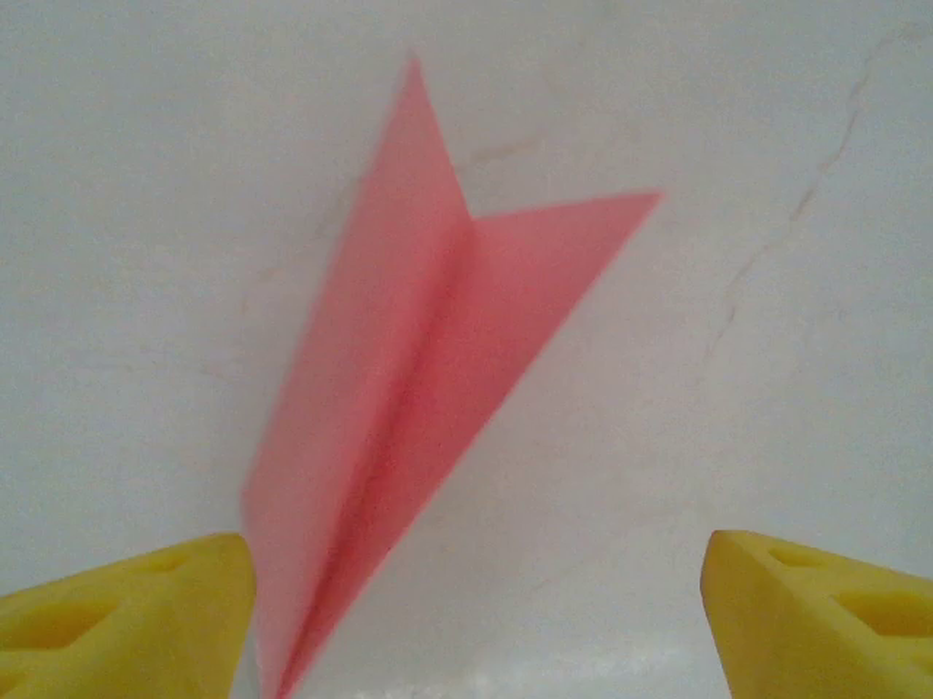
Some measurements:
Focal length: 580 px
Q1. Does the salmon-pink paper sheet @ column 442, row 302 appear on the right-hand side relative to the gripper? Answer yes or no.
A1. no

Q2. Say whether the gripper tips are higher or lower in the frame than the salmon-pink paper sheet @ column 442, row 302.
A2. lower

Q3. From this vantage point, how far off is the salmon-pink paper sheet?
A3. around 21.6 cm

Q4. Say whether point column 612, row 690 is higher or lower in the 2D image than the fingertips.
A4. lower

